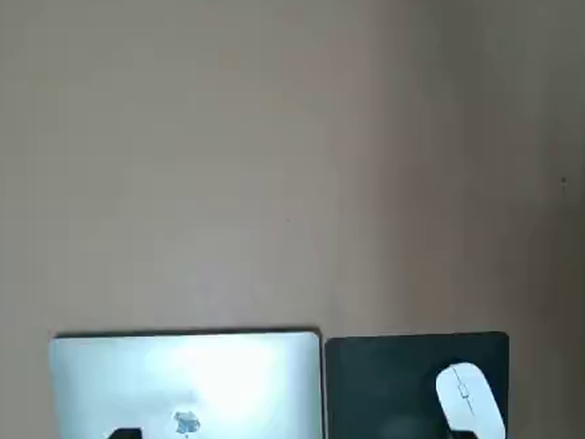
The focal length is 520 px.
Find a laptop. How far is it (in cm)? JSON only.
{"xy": [225, 405], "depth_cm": 58.8}
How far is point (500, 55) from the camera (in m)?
0.537
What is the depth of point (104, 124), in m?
0.547
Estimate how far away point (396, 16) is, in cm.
53.1
